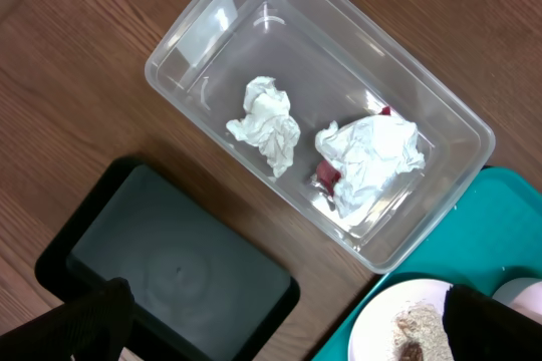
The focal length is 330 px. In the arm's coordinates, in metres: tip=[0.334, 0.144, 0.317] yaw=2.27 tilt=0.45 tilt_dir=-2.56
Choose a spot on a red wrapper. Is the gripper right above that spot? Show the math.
Red wrapper: pixel (328, 178)
Where the gripper would land: (274, 205)
Error right in the picture ≈ 0.062 m
Error up in the picture ≈ 0.034 m
Picture right, in the arm's axes = (cos(yaw), sin(yaw)) = (cos(2.27), sin(2.27)) = (-0.644, 0.765)
Picture up, in the arm's axes = (-sin(yaw), cos(yaw)) = (-0.765, -0.644)
Move = error right × picture right + error up × picture up = 0.062 × (-0.644, 0.765) + 0.034 × (-0.765, -0.644) = (-0.066, 0.026) m
New position = tip + move = (0.334, 0.144) + (-0.066, 0.026) = (0.268, 0.170) m
Distance to move = √((-0.066)² + 0.026²) = 0.071 m
Lined up (within 0.02 m)? 0.071 ≥ 0.02, so no
